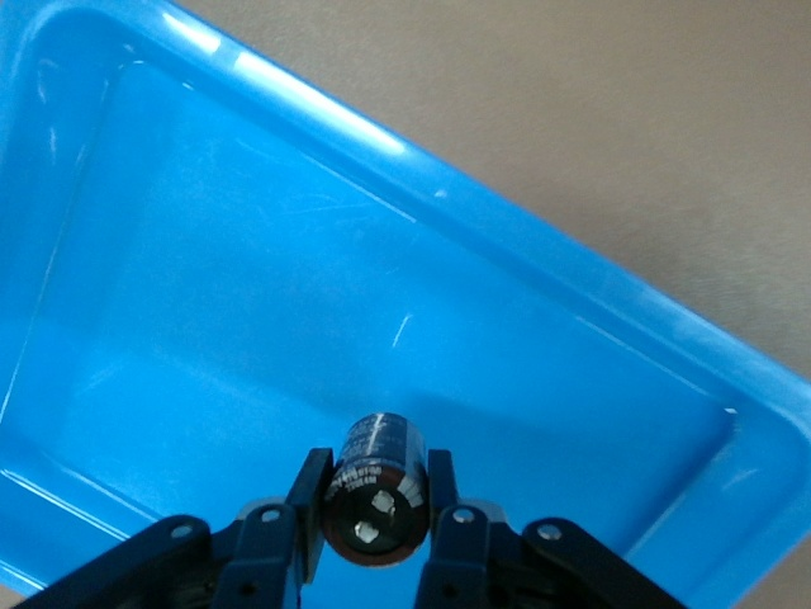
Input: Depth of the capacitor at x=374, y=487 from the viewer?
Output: approx. 13.1 cm
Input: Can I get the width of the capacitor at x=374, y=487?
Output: approx. 2.7 cm
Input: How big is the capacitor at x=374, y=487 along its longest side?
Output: approx. 4.9 cm
